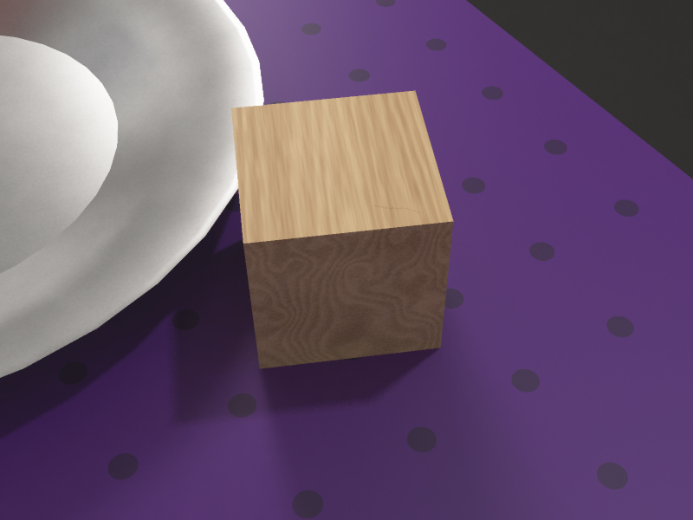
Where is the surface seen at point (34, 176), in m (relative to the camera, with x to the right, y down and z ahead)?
(-0.106, -0.028, 0.333)

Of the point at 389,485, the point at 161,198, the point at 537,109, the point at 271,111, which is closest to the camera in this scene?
the point at 389,485

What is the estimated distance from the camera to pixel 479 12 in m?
0.40

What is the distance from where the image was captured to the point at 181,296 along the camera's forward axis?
30.1cm

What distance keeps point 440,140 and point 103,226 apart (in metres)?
0.12

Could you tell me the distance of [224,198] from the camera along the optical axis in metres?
0.30

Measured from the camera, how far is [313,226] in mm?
247

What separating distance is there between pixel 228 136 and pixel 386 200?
0.293 ft

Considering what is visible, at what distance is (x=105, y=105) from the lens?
35.8 centimetres

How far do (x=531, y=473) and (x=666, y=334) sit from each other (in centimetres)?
6.5

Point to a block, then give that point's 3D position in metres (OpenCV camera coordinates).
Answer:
(341, 228), at (-0.001, -0.008, 0.246)

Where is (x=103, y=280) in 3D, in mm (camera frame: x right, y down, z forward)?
(-71, 6, 284)

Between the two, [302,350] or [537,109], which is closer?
[302,350]

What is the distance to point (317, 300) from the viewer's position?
264mm

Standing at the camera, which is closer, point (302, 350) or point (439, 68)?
point (302, 350)

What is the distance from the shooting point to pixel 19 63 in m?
0.38

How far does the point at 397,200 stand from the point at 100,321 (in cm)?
8.8

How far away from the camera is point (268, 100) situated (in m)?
0.36
